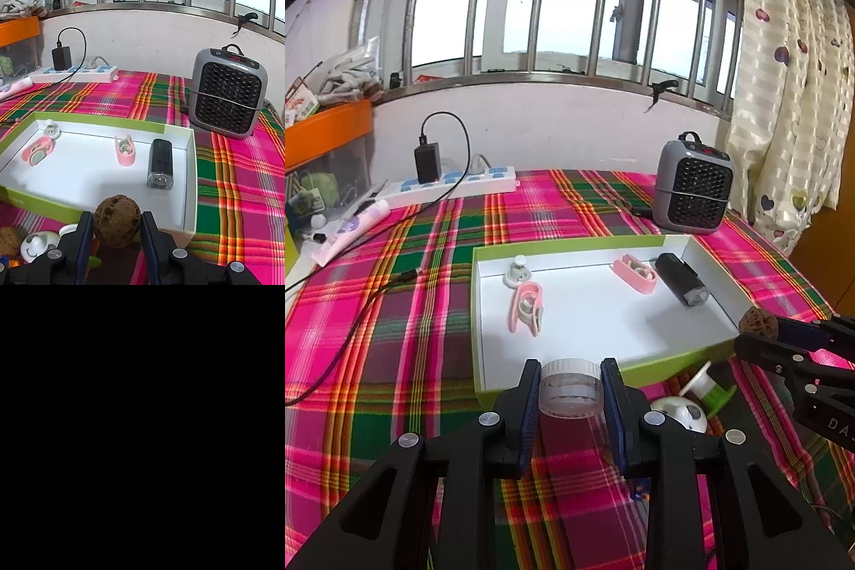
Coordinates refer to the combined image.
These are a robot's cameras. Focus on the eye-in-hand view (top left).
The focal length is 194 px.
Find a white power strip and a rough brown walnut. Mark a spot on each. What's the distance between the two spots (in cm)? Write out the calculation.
White power strip: at (95, 77), depth ≈ 43.6 cm
Rough brown walnut: at (117, 220), depth ≈ 10.4 cm
Difference across the image ≈ 25.8 cm
Depth difference = 43.6 - 10.4 = 33.2 cm
Total distance = √(difference across the image² + depth difference²) = √(25.8² + 33.2²) = 42.0 cm
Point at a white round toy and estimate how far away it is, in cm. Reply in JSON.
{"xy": [36, 245], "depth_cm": 13.9}
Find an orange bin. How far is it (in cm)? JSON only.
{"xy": [2, 33], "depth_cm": 39.5}
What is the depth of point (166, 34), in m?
0.47
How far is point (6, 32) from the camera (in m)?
0.40
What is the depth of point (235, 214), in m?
0.18
